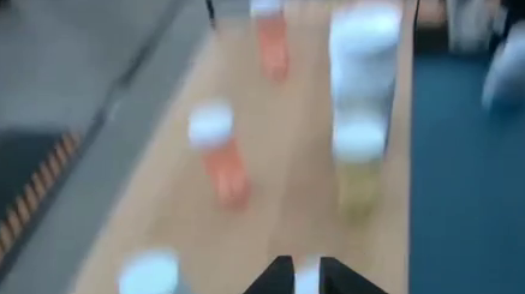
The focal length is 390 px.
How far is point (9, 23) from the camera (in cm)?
275.7
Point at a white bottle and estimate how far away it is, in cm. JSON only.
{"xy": [520, 59], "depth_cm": 42.4}
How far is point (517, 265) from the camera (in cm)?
35.8
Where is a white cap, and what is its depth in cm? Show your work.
Pixel: (149, 279)
Endpoints: (118, 282), (178, 282)
Size in the image = 178 - 118 = 60 px
Real size ≈ 2.6 cm
Depth = focal length * real size / size in the image = 390 * 2.6 / 60 = 16.9 cm
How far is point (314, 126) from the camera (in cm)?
29.3
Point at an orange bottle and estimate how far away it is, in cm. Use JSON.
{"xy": [210, 125], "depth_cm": 21.6}
